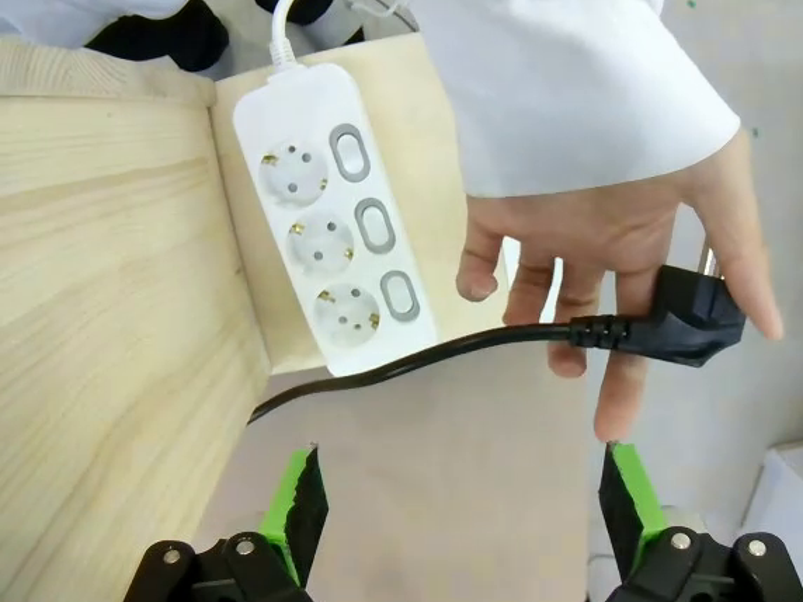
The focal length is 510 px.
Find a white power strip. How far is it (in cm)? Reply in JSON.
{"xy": [303, 129], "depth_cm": 25.1}
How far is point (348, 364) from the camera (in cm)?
29.5
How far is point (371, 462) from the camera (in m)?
0.43
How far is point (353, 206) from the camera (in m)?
0.27
